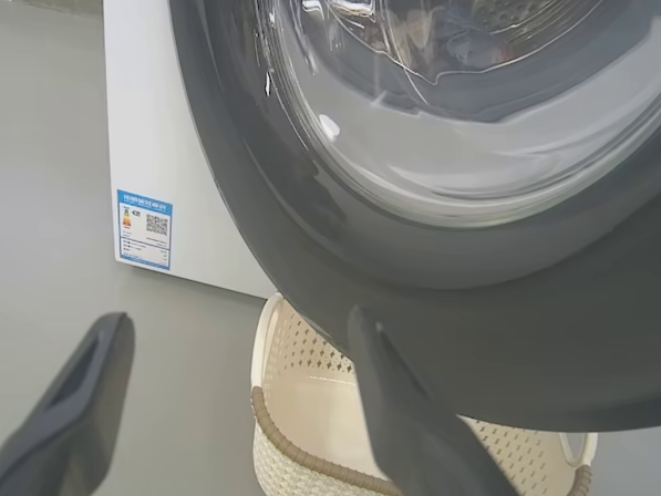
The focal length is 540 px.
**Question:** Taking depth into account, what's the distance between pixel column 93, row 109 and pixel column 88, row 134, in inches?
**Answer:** approximately 3.4 inches

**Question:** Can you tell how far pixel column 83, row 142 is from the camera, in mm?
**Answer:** approximately 892 millimetres

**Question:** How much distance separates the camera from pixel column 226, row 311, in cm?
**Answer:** approximately 69.3 centimetres

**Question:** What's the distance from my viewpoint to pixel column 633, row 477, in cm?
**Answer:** approximately 67.1 centimetres

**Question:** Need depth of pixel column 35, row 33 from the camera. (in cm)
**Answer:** approximately 116.3 centimetres

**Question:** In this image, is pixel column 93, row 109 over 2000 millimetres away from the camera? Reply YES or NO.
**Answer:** NO

